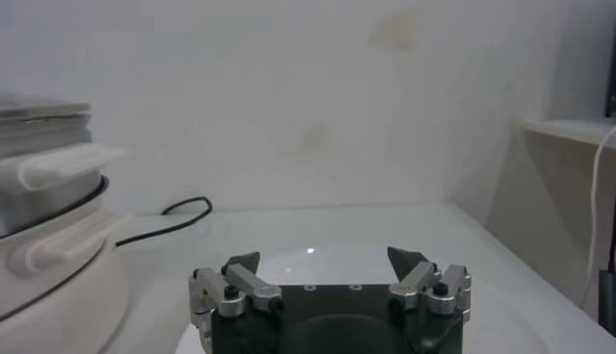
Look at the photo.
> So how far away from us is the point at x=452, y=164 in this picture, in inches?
The camera is 24.0 in from the point at x=452, y=164.
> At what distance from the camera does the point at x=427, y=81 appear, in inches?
Roughly 22.0 in.
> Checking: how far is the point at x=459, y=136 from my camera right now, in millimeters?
I'd say 591 mm.
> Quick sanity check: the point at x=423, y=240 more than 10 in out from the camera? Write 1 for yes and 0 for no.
1
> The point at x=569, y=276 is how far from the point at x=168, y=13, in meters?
approx 0.956 m
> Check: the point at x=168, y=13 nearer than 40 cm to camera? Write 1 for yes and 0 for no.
0
